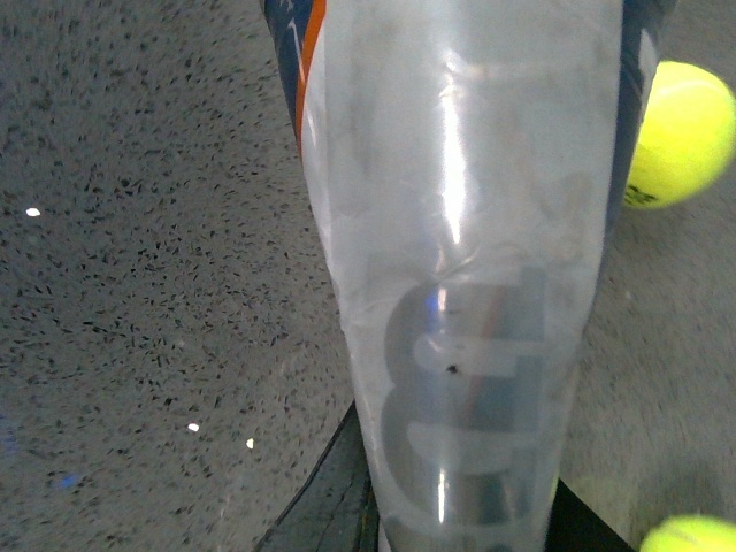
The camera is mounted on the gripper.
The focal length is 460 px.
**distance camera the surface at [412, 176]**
6.2 cm

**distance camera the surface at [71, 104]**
16.1 cm

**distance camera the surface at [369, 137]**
6.4 cm

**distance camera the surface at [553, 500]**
6.4 cm

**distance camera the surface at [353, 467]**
7.0 cm

